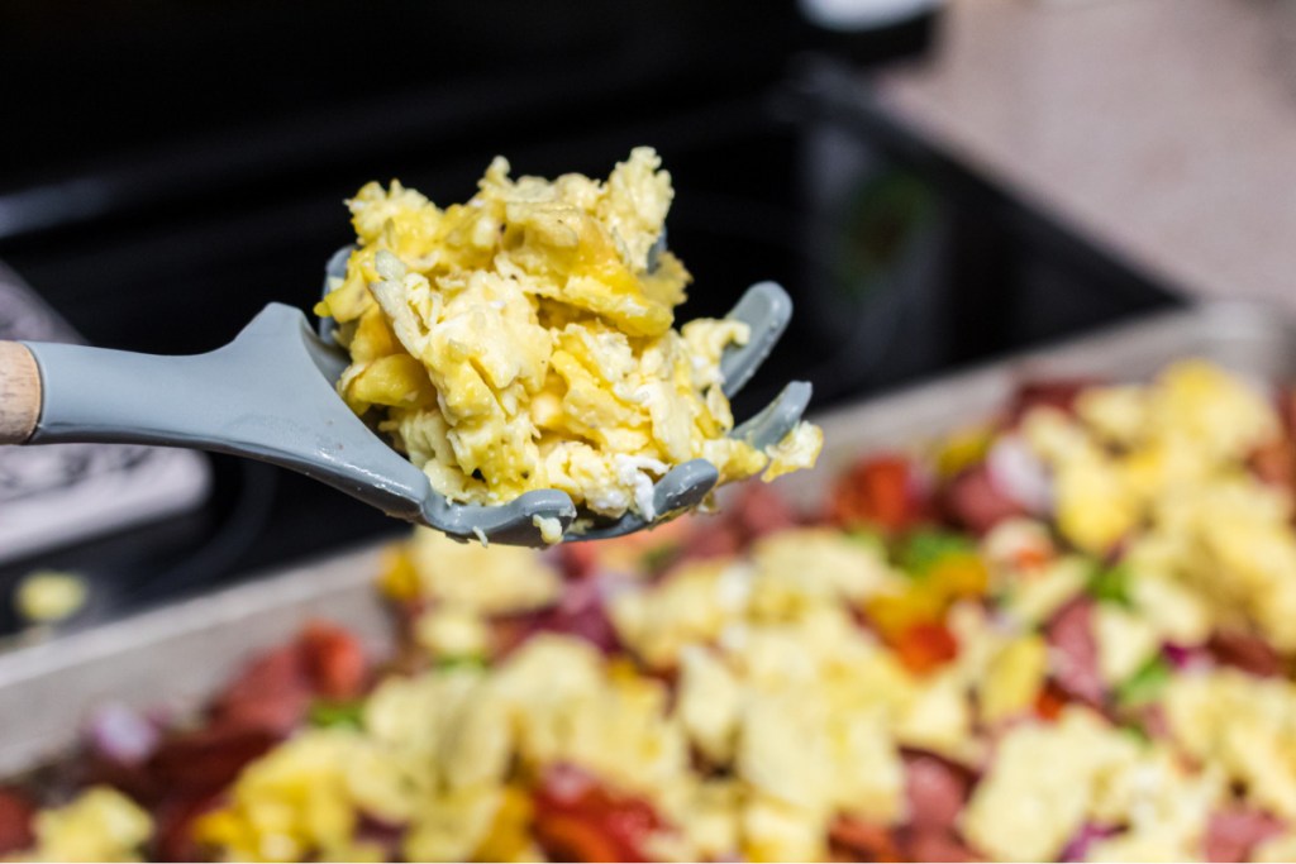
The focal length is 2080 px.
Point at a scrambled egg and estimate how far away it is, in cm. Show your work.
Position in the image: (539, 342)
Opposite edges: (348, 261), (811, 463)
Apparent size = sqrt((811 - 348)^2 + (463 - 261)^2) = 505 px
Real size ≈ 8.0 cm
Distance from the camera = focal length * real size / apparent size = 2080 * 8.0 / 505 = 33.0 cm
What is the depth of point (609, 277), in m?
0.326
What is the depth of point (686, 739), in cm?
42.2
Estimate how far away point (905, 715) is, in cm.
42.5
